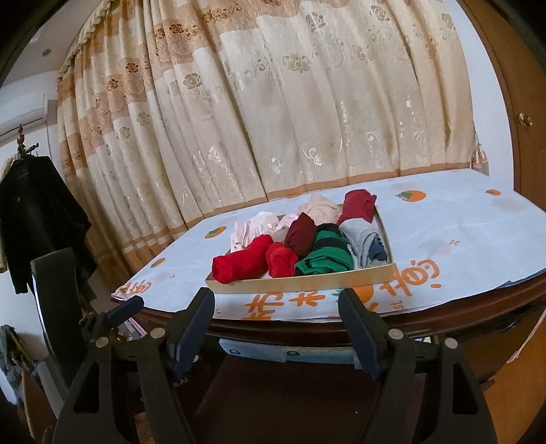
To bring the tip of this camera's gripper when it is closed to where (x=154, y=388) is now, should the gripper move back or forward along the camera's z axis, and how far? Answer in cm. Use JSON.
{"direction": "back", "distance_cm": 8.5}

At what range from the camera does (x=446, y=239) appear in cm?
26.3

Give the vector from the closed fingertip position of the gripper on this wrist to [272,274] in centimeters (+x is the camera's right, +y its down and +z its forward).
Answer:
(-0.6, 2.7, 20.4)

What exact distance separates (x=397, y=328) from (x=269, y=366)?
0.849 feet

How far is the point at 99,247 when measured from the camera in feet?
3.887

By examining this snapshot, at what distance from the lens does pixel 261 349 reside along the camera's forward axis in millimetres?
346

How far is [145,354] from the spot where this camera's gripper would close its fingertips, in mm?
87

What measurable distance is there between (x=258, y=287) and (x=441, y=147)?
28.84 inches

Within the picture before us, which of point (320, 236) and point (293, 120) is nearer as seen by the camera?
point (320, 236)

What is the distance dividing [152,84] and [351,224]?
3.275ft

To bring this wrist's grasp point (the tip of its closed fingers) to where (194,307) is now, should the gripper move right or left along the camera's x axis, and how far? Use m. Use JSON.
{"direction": "left", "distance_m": 0.040}

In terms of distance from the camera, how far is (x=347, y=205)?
393mm

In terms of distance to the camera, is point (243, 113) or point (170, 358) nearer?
point (170, 358)

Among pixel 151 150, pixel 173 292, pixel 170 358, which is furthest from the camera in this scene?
pixel 151 150

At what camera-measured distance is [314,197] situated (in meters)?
0.460

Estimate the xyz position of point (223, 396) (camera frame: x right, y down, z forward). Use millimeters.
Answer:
(-97, 301, 298)

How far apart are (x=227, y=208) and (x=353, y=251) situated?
2.258 ft

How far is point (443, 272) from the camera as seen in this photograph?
21.1cm

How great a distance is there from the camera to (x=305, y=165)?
70.6cm

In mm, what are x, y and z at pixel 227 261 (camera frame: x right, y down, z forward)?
(-74, 40, 318)

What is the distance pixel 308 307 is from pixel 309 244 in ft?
0.324

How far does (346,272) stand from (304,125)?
55.6 centimetres

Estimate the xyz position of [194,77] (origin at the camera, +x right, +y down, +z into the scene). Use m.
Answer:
(-0.327, -0.633, 0.618)

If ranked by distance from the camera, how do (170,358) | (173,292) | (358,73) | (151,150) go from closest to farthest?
(170,358), (173,292), (358,73), (151,150)

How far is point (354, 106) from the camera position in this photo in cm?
54.8

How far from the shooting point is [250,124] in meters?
0.672

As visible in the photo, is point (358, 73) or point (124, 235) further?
point (124, 235)
